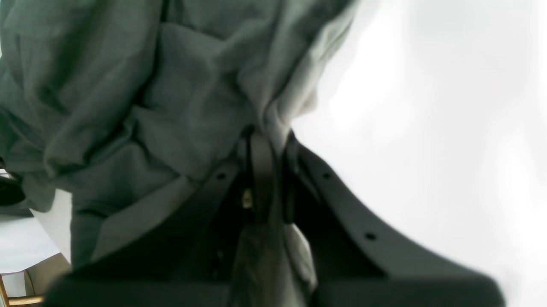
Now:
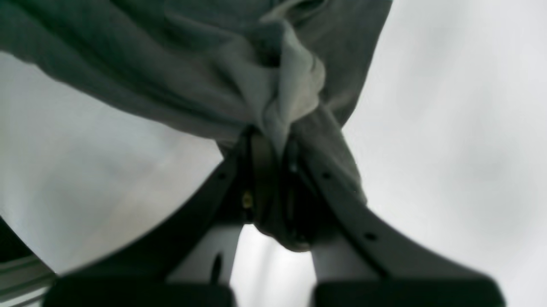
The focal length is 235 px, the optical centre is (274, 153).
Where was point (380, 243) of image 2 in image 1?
on the gripper
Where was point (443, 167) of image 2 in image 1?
out of view
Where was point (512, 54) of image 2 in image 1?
out of view
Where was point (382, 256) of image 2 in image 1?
on the gripper
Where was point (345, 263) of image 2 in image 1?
on the gripper
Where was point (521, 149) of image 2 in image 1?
out of view
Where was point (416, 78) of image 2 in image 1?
out of view
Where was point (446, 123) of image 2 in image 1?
out of view
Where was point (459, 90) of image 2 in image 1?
out of view
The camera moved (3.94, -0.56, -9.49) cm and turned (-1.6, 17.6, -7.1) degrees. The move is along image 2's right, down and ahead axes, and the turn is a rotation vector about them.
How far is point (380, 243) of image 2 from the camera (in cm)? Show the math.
In image 1: it moves with the camera, so can't triangulate
Depth ≈ 5.5 cm
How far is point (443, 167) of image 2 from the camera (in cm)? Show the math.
In image 1: out of view, so can't triangulate
Depth ≈ 17.2 cm
